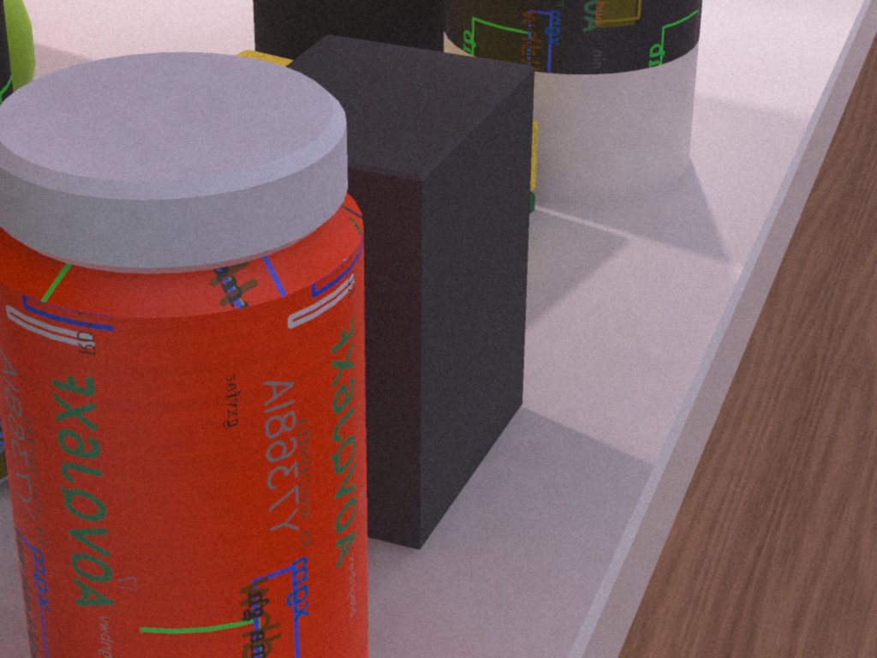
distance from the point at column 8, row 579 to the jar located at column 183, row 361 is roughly 12.0 cm
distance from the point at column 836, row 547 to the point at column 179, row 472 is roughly 154.9 cm
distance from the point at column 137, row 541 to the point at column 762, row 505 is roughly 158.4 cm
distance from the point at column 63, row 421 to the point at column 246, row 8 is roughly 41.8 cm
